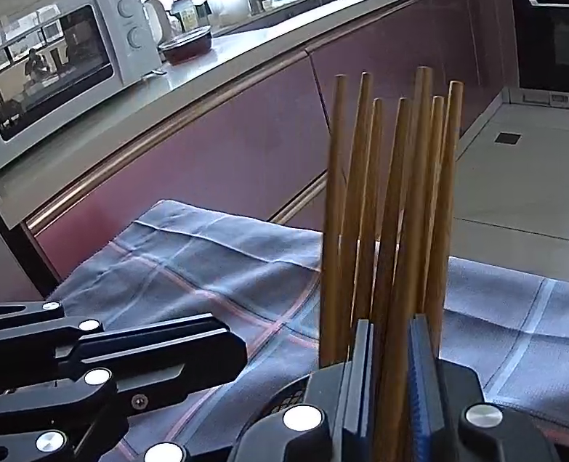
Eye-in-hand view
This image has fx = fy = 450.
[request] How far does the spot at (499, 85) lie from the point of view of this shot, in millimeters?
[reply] roughly 2009 millimeters
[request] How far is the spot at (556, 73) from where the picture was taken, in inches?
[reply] roughly 70.8 inches
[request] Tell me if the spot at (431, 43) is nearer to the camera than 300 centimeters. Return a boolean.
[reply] true
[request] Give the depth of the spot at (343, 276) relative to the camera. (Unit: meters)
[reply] roughly 0.148 meters
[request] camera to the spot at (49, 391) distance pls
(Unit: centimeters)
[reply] roughly 10.3 centimeters
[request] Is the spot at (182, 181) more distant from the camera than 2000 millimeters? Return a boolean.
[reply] false
